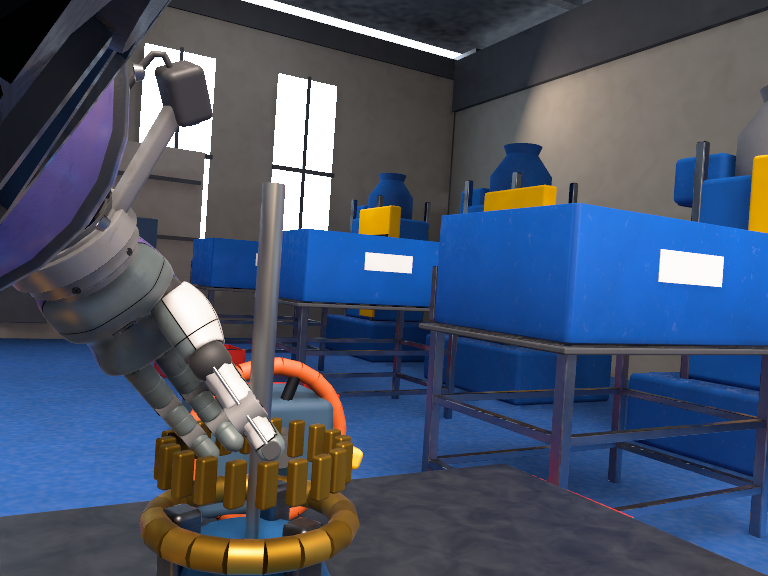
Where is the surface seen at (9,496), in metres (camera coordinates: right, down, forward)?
(-1.805, 1.005, 3.121)

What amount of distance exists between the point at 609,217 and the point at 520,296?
1.588 ft

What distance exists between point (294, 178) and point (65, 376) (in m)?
5.921

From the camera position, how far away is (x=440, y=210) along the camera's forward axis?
13.107m

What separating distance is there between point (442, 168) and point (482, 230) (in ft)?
33.852

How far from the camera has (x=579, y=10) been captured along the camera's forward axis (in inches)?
394.58

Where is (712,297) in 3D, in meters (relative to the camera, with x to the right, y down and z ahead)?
(1.499, 0.043, 2.954)

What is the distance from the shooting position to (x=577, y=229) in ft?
8.286

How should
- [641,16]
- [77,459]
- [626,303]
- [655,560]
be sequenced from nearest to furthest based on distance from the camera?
[655,560] < [626,303] < [77,459] < [641,16]

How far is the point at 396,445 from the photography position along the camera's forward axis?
180.06 inches

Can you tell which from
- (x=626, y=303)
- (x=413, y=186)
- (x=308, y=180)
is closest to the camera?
(x=626, y=303)

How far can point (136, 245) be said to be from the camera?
0.326 m

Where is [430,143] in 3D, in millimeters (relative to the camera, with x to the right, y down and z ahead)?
(928, -2884, 12920)

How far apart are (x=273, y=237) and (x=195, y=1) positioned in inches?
452.26

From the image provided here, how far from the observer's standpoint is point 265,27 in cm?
1111.1

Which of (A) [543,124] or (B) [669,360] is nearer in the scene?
(B) [669,360]

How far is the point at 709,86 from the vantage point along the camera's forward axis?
815.3 cm

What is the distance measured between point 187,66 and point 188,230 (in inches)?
409.81

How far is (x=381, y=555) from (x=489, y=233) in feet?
7.429

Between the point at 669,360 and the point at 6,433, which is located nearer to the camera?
the point at 6,433

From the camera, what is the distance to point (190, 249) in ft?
33.655

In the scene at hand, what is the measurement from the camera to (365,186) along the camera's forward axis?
40.175ft

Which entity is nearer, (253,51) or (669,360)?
(669,360)
